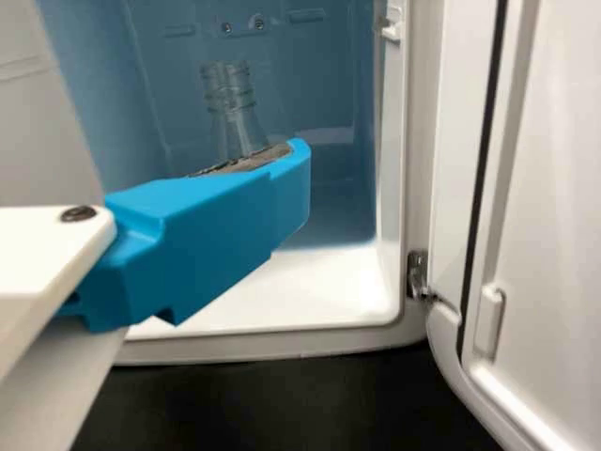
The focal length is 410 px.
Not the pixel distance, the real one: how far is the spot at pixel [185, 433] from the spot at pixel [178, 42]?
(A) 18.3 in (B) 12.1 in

B

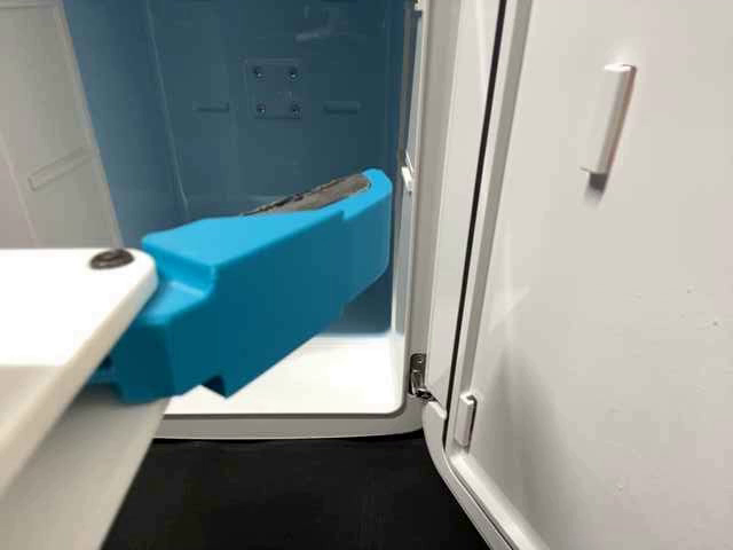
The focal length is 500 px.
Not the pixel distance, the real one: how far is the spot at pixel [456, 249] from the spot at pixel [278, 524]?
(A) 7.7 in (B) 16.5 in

A

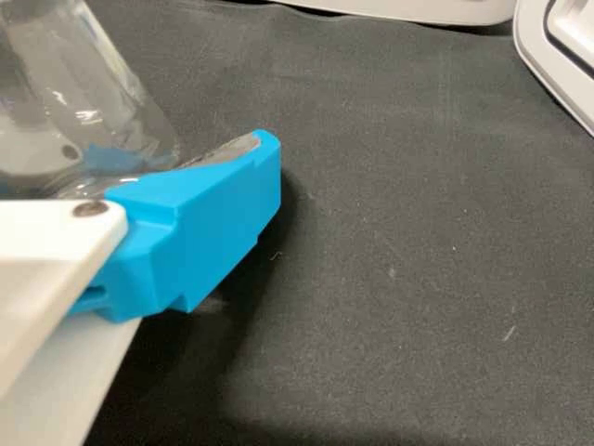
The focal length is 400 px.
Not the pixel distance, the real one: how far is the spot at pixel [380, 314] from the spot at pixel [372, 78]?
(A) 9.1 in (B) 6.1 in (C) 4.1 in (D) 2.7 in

B

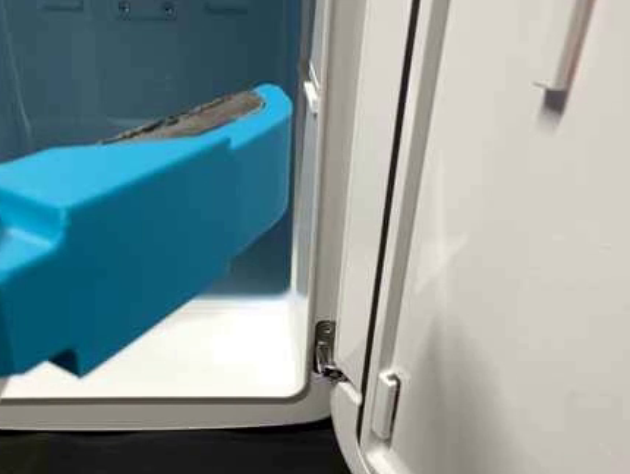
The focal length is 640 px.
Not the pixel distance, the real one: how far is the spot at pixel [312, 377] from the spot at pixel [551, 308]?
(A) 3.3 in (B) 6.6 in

B

